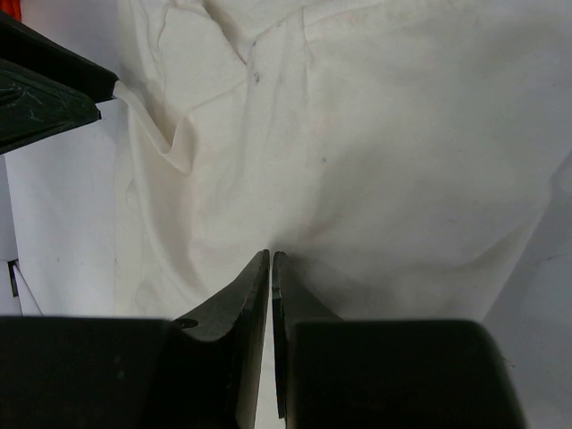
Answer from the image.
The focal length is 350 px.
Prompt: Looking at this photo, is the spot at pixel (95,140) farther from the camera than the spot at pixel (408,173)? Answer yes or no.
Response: yes

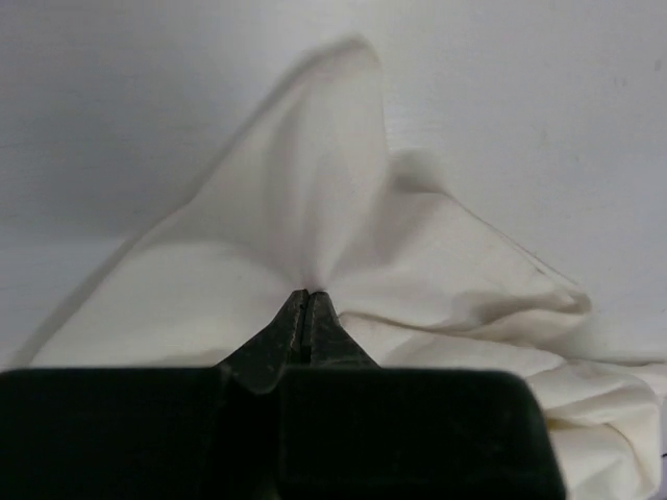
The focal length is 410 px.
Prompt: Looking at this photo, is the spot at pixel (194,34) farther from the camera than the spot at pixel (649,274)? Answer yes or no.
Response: no

